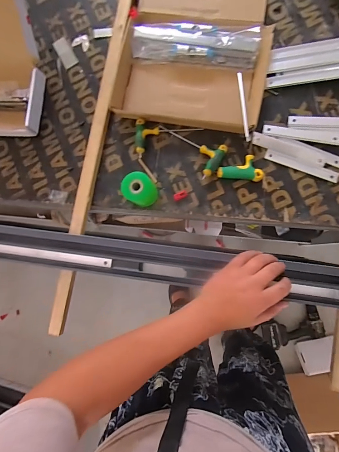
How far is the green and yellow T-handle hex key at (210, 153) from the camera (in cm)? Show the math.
Edge pixels: (159, 130), (228, 149)
Physical size ≈ 13.5 cm
Size in the image = √((228 - 159)² + (149 - 130)²) = 72 px
Focal length ≈ 270 px
Distance from the camera = focal length × physical size / size in the image = 270 × 13.5 / 72 = 50.6 cm
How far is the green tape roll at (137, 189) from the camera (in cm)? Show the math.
Edge pixels: (119, 189), (158, 189)
Physical size ≈ 7.1 cm
Size in the image = 158 - 119 = 39 px
Distance from the camera = focal length × physical size / size in the image = 270 × 7.1 / 39 = 49.2 cm
